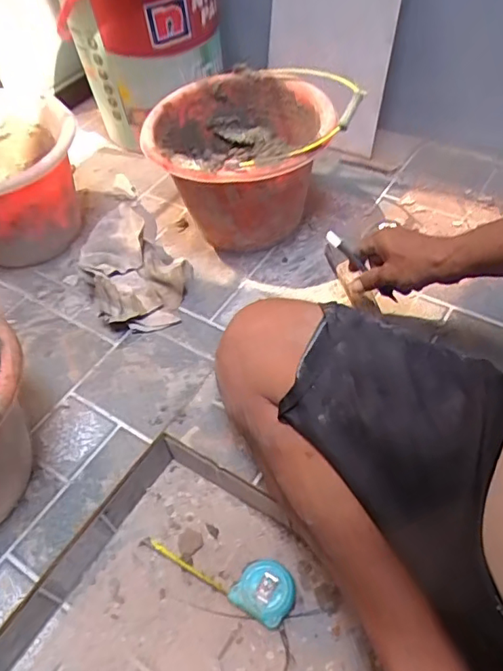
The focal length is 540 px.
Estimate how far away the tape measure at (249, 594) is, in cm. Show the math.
Edge pixels: (150, 539), (279, 627)
Physical size ≈ 19.1 cm
Size in the image = √((279 - 150)² + (627 - 539)²) = 156 px
Distance = focal length × physical size / size in the image = 540 × 19.1 / 156 = 66.1 cm
